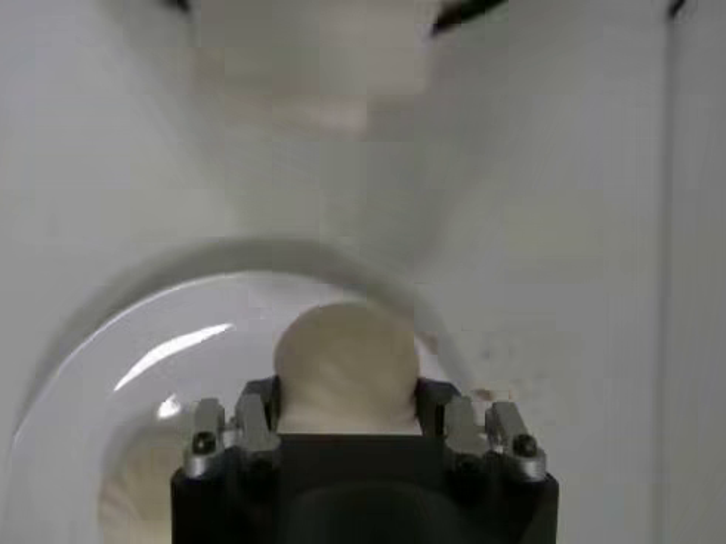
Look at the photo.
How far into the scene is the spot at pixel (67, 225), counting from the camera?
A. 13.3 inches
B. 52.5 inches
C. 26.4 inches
A.
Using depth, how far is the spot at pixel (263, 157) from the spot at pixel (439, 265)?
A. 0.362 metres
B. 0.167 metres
B.
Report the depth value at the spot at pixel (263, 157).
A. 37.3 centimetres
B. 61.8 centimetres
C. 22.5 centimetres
A.
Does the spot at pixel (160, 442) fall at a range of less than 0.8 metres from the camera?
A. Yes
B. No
A.
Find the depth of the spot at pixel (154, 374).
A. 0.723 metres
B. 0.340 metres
B.
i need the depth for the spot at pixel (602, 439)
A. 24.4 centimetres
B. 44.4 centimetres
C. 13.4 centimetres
B.
